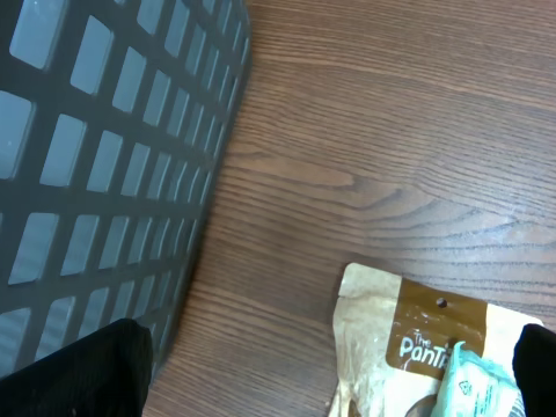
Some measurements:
<question>how much left or right till im lined up with the brown snack bag @ x=402, y=320
Answer in inches.</question>
<answer>right: 2.2</answer>
<question>Depth reading at the brown snack bag @ x=402, y=320? Answer in inches. Just the number.</question>
<answer>10.8</answer>
